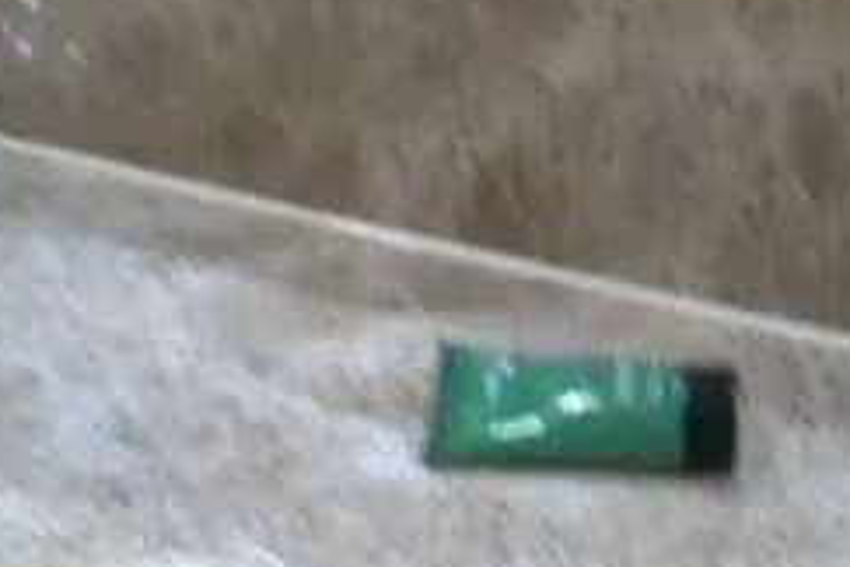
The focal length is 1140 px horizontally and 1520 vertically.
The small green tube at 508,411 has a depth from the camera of 14.5 inches.
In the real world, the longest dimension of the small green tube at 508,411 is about 3.8 inches.
